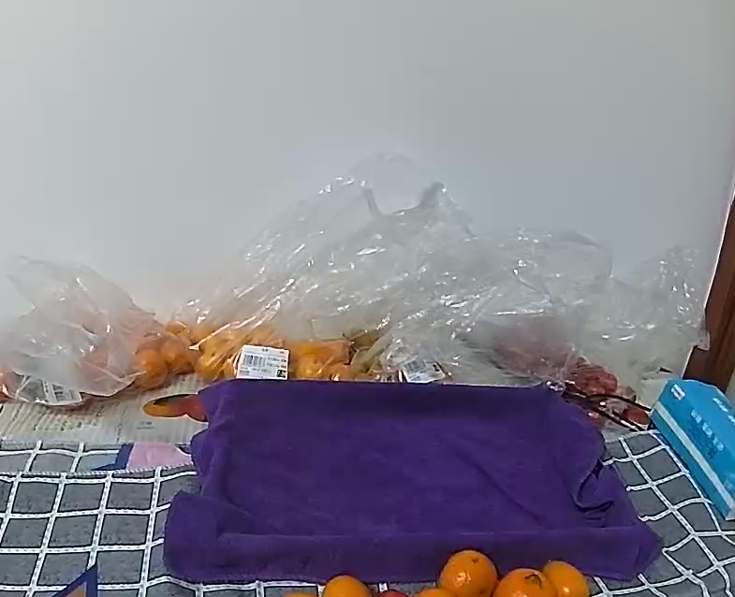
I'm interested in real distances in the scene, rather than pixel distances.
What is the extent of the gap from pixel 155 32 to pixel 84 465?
44.3 centimetres

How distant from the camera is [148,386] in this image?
56.3 cm

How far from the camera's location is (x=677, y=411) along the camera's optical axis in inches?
21.15

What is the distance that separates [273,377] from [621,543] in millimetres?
360

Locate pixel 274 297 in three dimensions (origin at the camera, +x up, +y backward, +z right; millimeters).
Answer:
(3, -591, -95)

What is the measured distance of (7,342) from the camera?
404mm

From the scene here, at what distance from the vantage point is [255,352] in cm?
58.1

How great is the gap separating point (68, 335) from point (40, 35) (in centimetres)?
35.0

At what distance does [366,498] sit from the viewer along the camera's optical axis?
0.439 m

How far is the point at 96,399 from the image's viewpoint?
537 millimetres

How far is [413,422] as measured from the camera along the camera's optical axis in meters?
0.541

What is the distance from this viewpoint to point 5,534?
354 mm

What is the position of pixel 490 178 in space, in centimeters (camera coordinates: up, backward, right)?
(14.6, -65.9, 14.2)

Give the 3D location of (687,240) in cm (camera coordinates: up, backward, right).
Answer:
(11.0, -72.9, 44.9)

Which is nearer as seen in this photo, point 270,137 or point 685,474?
point 685,474

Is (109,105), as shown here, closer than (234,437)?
No

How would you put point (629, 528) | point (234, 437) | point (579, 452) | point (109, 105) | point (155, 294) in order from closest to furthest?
point (629, 528) < point (234, 437) < point (579, 452) < point (109, 105) < point (155, 294)

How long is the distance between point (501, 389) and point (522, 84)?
13.88 inches

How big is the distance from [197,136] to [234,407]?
0.983 feet

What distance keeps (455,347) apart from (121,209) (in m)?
0.389

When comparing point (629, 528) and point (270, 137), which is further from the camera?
point (270, 137)

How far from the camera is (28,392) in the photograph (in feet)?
1.597

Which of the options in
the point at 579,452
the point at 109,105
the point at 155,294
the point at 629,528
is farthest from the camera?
the point at 155,294
